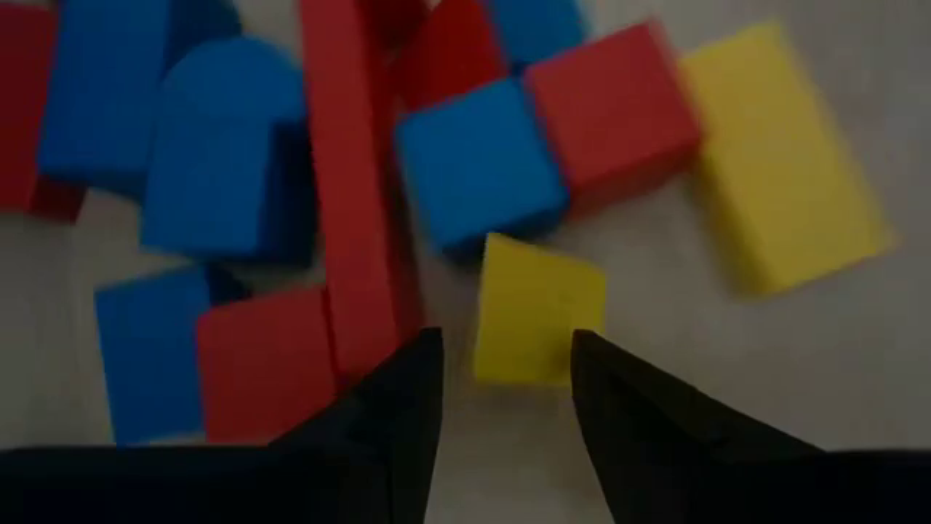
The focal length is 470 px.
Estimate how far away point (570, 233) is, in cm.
12.8
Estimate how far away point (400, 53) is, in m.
0.13
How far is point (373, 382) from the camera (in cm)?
7.6
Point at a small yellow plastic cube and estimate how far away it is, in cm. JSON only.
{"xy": [537, 309], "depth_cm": 10.7}
